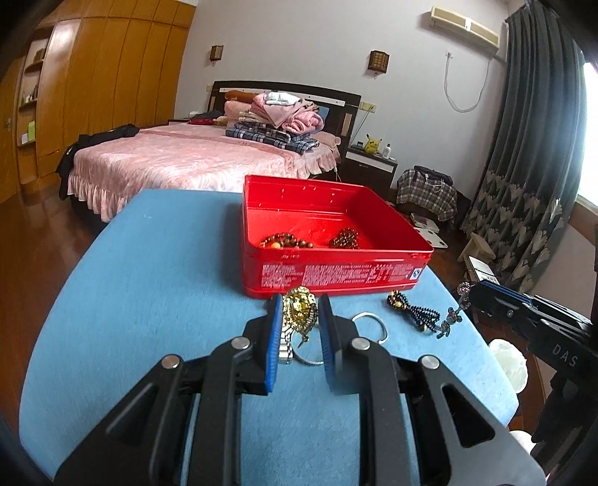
depth check: the red tin seen at (x=329, y=274) beyond the gold brooch seen at (x=299, y=311)? yes
Order the point at (x=350, y=384) and the point at (x=361, y=144) by distance to the camera: which is closest? point at (x=350, y=384)
Estimate the distance from the camera to the point at (x=318, y=196). Answer in centimeters. Number only. 43.4
Guess how far the point at (x=410, y=72) is from the lens. Answer in centimeters. Number only. 163.9
Distance of the gold brooch seen at (x=299, y=311) relative to the point at (x=361, y=144), in centimeters? Number only. 236.4
What is the true 3D distance from the point at (x=350, y=384) to the red tin seen at (x=329, y=274), in centimeters? Number only. 18.0
